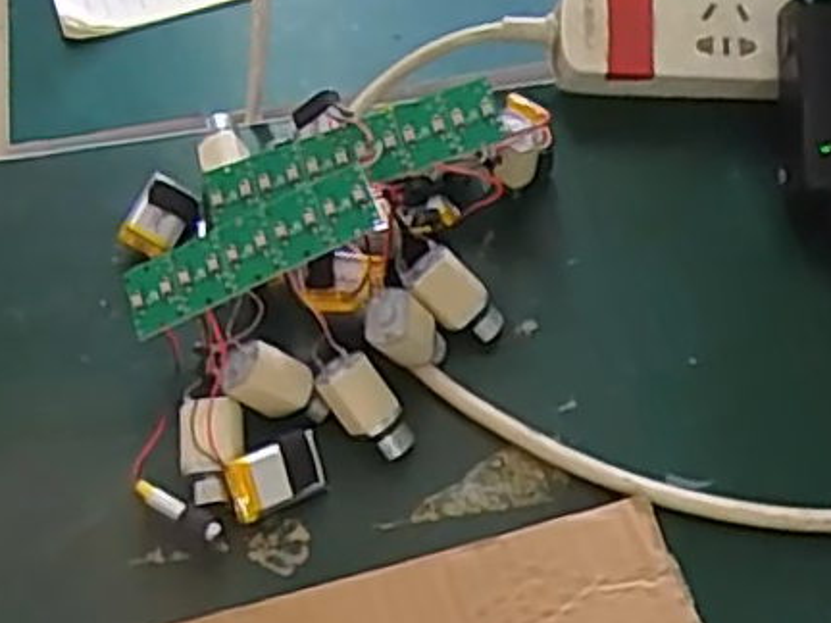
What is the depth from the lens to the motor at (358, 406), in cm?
37.7
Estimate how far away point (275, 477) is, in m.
0.359
